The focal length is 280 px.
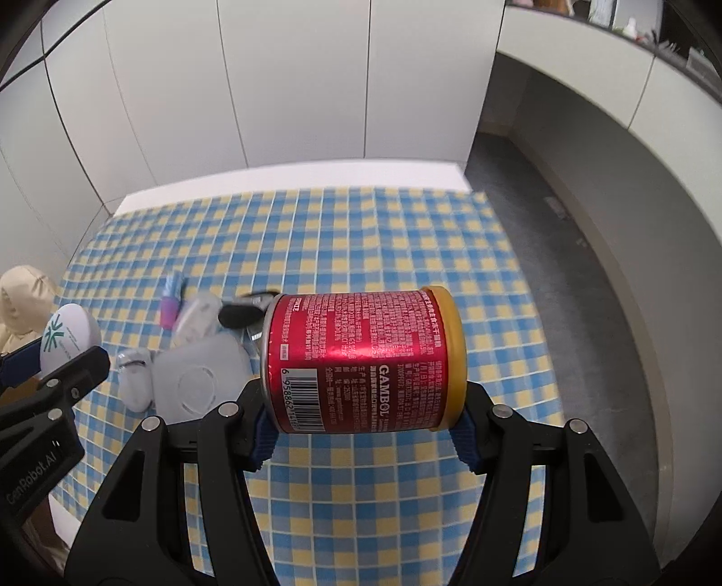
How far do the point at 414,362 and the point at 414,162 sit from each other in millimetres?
348

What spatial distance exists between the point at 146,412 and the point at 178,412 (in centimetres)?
5.8

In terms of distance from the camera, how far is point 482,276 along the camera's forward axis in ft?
0.825

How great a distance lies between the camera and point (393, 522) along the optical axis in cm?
13.6

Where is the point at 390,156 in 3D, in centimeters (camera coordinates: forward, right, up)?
(102.6, 11.0, 51.0)

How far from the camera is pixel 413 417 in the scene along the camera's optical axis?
0.080 metres

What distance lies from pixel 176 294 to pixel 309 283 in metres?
0.128

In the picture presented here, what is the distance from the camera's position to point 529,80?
1.095 metres

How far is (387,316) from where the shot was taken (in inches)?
3.41

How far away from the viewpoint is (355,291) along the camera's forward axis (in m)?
0.239

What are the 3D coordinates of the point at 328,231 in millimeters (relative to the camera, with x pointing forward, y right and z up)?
(278, -34, 54)

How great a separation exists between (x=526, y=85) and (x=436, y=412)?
1.903m

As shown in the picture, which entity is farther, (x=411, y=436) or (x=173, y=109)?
(x=173, y=109)

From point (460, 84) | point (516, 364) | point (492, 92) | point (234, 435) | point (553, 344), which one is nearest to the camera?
point (234, 435)

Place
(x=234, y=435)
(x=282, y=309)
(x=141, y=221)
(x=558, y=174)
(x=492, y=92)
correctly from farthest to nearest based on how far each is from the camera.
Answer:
(x=492, y=92), (x=558, y=174), (x=141, y=221), (x=282, y=309), (x=234, y=435)

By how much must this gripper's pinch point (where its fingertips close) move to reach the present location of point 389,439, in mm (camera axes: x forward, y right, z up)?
(42, 17, -71)

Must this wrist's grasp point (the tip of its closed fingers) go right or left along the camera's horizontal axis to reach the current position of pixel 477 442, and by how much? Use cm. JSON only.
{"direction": "right", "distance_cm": 3.1}

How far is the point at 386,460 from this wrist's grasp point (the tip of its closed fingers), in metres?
0.092

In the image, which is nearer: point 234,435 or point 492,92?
point 234,435

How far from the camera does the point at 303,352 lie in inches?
3.09

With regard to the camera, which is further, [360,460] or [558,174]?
[558,174]

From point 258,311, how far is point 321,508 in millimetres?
150

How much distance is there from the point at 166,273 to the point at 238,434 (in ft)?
0.839

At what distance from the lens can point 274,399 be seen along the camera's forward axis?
0.246ft

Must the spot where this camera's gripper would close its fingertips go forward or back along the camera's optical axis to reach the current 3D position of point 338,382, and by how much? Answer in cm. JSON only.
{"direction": "back", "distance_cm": 5.3}

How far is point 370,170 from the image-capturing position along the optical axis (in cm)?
34.2

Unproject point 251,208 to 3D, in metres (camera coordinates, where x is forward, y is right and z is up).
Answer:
(0.298, -0.130, 0.089)
